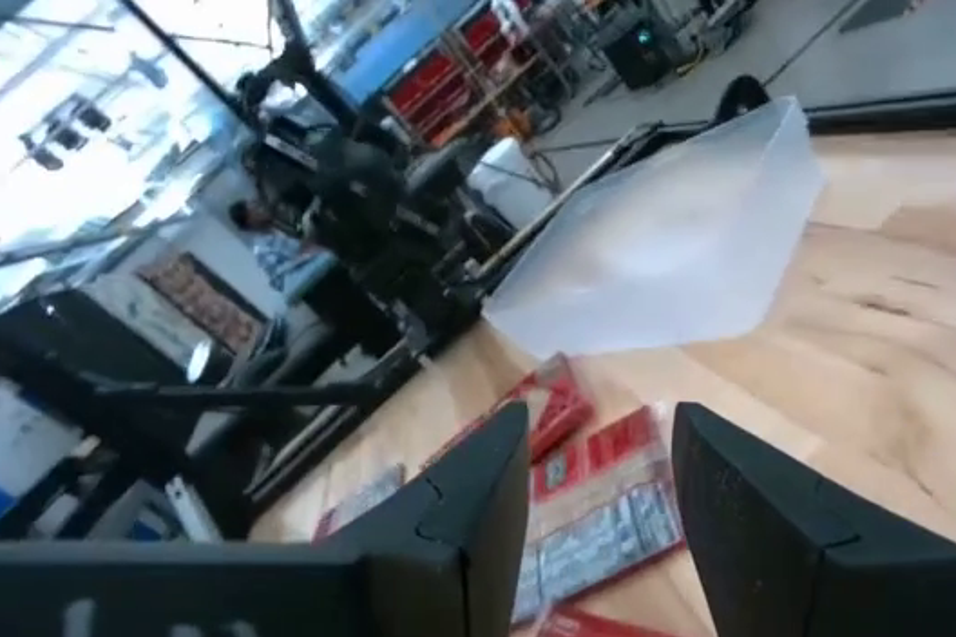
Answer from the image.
How far laterally do the gripper fingers have to travel to be aligned with the bags seen at (x=551, y=402)? I need it in millimeters. Use a full sentence. The lateral shift required before the jaws line up with the bags seen at (x=551, y=402) is 6 mm left.
